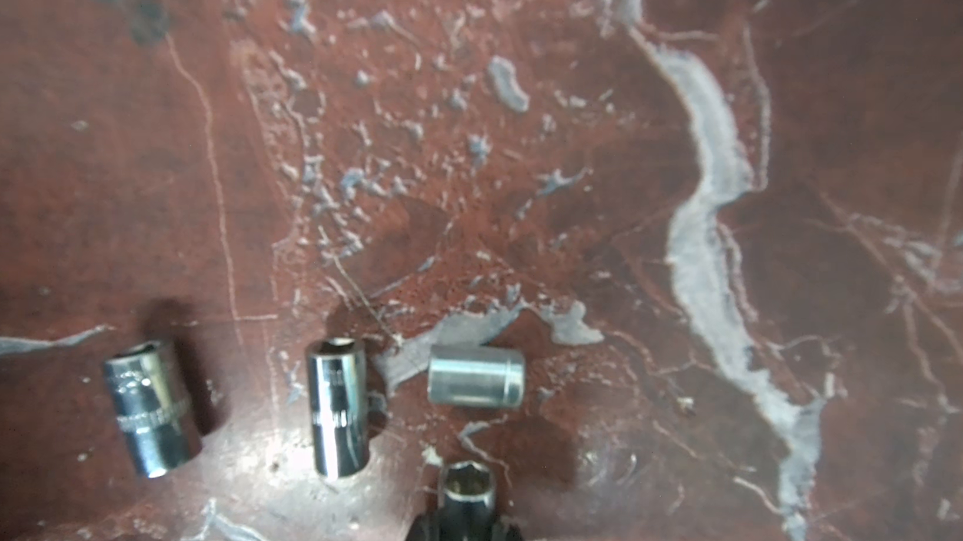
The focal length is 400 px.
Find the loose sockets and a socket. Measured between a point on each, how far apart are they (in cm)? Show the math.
Loose sockets: pixel (339, 407), depth ≈ 8.0 cm
Socket: pixel (465, 538), depth ≈ 8.6 cm
Offset across the image ≈ 3.8 cm
Depth offset = 8.6 − 8.0 = 0.6 cm
Total distance = √(offset across the image² + depth offset²) = √(3.8² + 0.6²) = 3.8 cm
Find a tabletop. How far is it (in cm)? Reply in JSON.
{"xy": [577, 144], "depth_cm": 7.7}
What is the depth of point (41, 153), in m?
0.08
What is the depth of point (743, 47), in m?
0.07
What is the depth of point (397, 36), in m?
0.07
